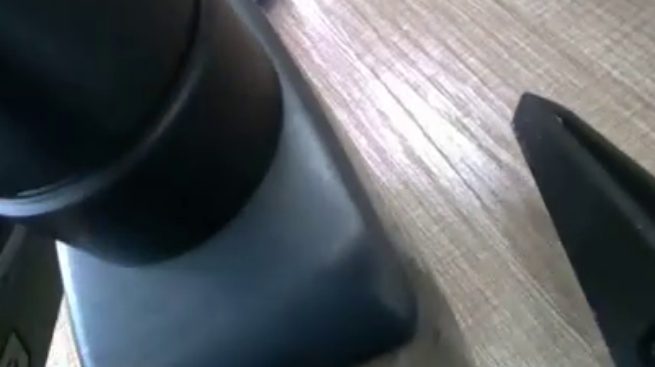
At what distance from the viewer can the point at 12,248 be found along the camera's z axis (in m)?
0.08

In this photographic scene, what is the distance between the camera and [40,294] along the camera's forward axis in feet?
0.28

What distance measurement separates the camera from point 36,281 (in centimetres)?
8.4

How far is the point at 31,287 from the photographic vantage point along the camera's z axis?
0.08 metres

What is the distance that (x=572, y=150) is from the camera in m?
0.10

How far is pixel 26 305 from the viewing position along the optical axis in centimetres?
8.1

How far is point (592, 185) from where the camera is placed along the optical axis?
0.319 ft
